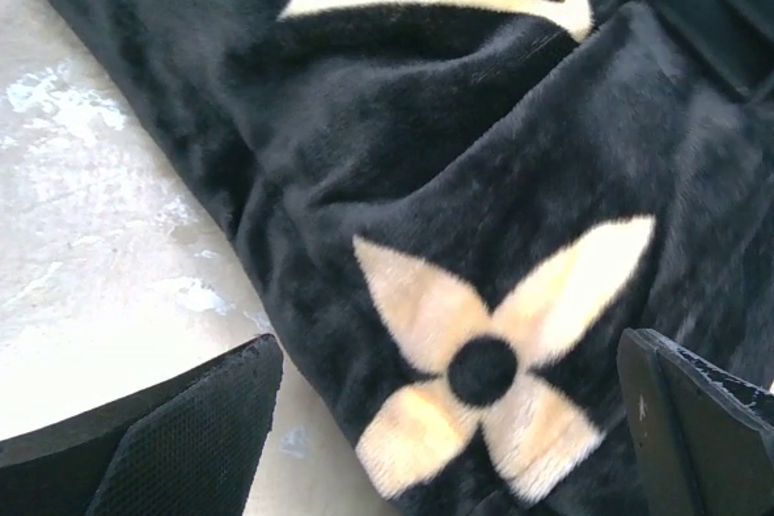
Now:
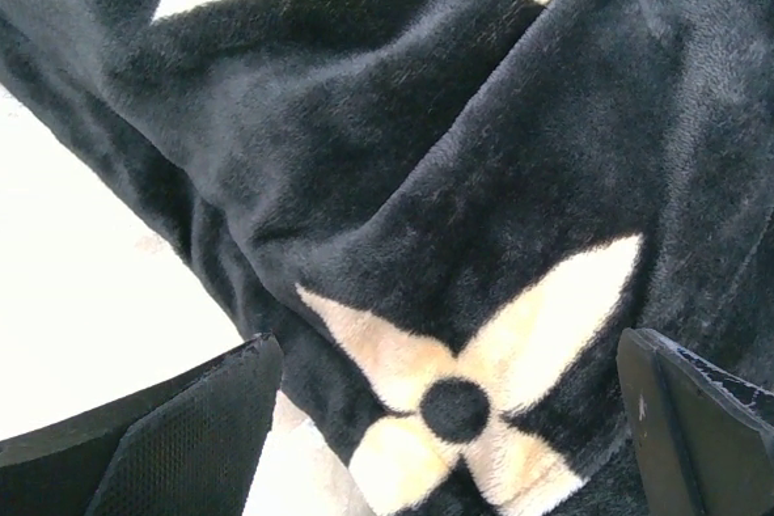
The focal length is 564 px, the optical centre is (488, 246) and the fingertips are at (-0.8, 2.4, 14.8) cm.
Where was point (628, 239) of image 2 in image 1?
[645, 219]
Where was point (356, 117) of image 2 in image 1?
[436, 103]
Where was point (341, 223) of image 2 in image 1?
[405, 189]
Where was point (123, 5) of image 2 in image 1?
[258, 2]
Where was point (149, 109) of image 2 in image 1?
[250, 90]
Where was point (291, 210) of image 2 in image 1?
[363, 174]
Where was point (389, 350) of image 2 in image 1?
[431, 303]
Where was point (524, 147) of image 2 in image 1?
[567, 134]
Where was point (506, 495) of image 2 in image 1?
[523, 460]
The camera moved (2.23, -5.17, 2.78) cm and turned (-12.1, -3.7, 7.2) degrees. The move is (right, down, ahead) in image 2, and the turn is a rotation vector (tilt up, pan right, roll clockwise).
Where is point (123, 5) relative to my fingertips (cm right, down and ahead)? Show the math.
Same point in image 1: (258, 2)
Lens distortion: small
Without the rotation = (258, 2) rotated by (12.1, 3.7, -7.2) degrees = (236, -113)
Disparity in y = -113 - 5 = -118 px
Pixels from centre = -113 - 246 = -359 px
Depth = (focal length · move down - pixels from centre · move ahead) / disparity = (564 · (-5.17) - (-359) · 2.78) / (-118) = (-2915.88 - (-998.02)) / (-118) = -1917.86 / (-118) = 16.3 cm
Right of the camera ≈ -10.7 cm
Down from the camera ≈ -7.0 cm
Offset = (right, down, depth) - fingertips = (-10.7, -7.0, 16.3) - (-0.8, 2.4, 14.8) = (-9.9, -9.4, 1.5) cm
If I closed now, would that point be between the fingertips? no
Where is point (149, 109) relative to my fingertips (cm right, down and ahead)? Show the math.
Same point in image 1: (250, 90)
Lens distortion: small
Without the rotation = (250, 90) rotated by (12.1, 3.7, -7.2) degrees = (249, -10)
Disparity in y = -10 - 109 = -119 px
Pixels from centre = -10 - 246 = -256 px
Depth = (focal length · move down - pixels from centre · move ahead) / disparity = (564 · (-5.17) - (-256) · 2.78) / (-119) = (-2915.88 - (-711.68)) / (-119) = -2204.2 / (-119) = 18.5 cm
Right of the camera = (x - centre x) · depth / focal length = (149 - 488) · 18.5 / 564 = -11.1 cm
Down from the camera = (y - centre y) · depth / focal length = (109 - 246) · 18.5 / 564 = -4.5 cm
Offset = (right, down, depth) - fingertips = (-11.1, -4.5, 18.5) - (-0.8, 2.4, 14.8) = (-10.3, -6.9, 3.7) cm
If I closed now, would that point be between the fingertips? no
